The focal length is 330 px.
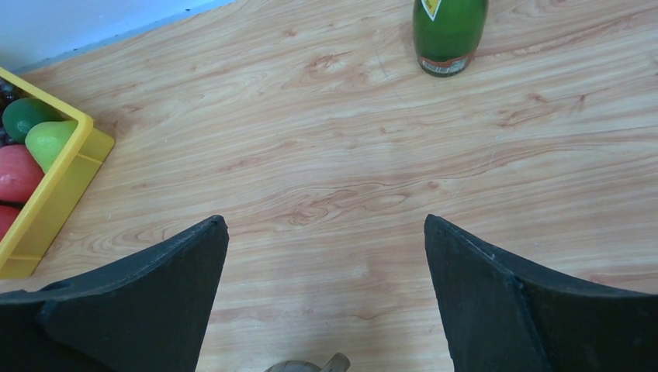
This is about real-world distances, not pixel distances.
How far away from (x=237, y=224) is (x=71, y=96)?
38.3 cm

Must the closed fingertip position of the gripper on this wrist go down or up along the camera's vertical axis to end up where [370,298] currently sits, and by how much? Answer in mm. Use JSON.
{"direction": "down", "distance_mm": 96}

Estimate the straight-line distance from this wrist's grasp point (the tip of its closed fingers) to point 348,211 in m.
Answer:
0.214

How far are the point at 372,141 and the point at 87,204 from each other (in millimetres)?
401

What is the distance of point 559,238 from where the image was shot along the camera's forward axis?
0.304 m

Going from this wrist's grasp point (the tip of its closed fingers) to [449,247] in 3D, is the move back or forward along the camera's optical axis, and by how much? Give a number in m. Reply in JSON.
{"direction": "back", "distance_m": 0.031}

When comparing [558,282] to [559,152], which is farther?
[559,152]

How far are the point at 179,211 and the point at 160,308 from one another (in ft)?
1.160

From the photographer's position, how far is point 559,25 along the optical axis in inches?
14.07

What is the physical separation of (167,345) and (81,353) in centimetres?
3.5

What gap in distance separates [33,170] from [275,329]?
38.1 centimetres

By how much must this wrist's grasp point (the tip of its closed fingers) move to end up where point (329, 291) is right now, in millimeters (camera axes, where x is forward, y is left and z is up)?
(194, -10, -93)

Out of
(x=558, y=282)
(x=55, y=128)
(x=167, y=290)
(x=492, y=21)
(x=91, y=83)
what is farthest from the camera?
(x=91, y=83)

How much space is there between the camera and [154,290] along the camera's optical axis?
89 mm

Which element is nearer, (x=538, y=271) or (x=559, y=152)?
(x=538, y=271)

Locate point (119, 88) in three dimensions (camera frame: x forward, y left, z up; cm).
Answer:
(50.6, 31.7, 14.6)

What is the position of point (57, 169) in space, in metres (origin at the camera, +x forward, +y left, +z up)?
(0.407, 0.332, 0.018)

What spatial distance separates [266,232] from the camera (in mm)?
379

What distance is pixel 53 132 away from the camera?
16.44 inches

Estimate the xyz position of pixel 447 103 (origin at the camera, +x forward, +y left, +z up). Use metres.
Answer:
(0.366, -0.134, 0.089)

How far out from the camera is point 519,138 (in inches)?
13.23

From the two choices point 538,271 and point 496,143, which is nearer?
point 538,271

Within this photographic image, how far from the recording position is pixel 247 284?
1.208 feet

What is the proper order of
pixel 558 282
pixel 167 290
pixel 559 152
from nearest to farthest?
pixel 558 282 → pixel 167 290 → pixel 559 152

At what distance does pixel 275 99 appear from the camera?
0.425 m

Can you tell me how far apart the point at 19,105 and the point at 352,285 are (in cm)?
50.9

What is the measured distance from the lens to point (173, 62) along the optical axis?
49.1 cm
